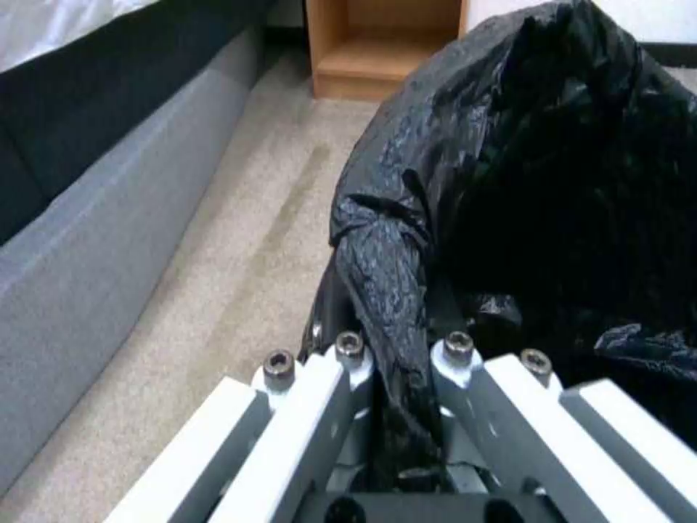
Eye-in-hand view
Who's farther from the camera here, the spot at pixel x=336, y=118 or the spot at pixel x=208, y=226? The spot at pixel x=336, y=118.
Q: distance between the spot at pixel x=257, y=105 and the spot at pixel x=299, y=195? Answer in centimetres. 37.0 centimetres.
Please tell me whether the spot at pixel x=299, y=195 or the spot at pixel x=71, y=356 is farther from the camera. The spot at pixel x=299, y=195.
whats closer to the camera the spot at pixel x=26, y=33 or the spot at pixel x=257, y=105 The spot at pixel x=26, y=33.
